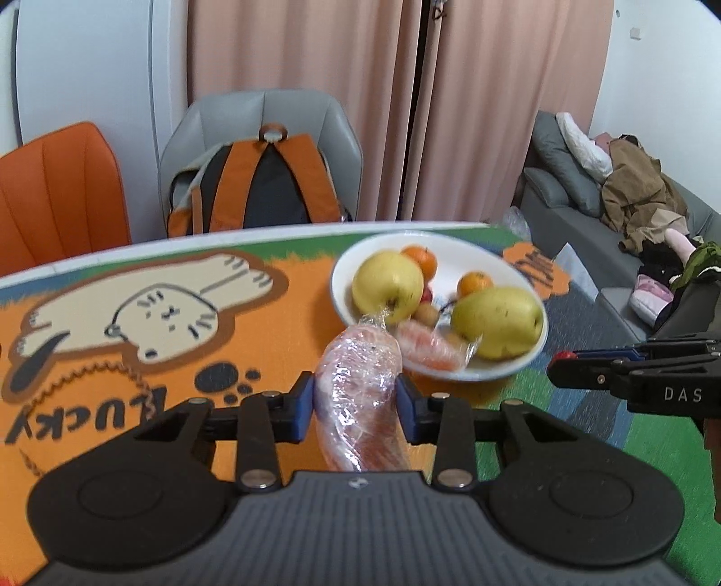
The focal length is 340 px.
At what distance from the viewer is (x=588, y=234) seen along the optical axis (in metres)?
1.45

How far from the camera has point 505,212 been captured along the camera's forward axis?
1962 mm

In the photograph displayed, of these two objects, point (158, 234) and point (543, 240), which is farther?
point (543, 240)

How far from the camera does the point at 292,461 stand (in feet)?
0.66

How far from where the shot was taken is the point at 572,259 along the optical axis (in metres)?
1.45

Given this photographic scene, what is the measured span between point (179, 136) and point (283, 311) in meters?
0.60

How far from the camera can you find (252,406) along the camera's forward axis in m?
0.10

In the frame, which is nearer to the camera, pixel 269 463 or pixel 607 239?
pixel 269 463

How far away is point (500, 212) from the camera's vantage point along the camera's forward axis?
1974mm

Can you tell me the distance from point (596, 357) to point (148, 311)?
0.38 m

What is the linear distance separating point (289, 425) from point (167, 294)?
0.28 m

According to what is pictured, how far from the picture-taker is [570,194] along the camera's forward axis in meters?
1.64

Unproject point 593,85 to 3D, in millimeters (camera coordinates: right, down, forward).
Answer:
(1653, -1502, 1534)

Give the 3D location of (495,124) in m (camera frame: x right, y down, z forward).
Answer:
(0.753, -0.959, 1.531)

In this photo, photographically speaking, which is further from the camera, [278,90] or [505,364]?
[278,90]

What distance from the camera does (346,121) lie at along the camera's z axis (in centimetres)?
70.4

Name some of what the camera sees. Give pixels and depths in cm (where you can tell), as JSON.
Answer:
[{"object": "plastic-wrapped pink fruit", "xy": [360, 388], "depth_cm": 14.3}, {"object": "backpack", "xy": [266, 181], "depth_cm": 62.6}, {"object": "orange chair", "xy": [58, 188]}]

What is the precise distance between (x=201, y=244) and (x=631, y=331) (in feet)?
3.80
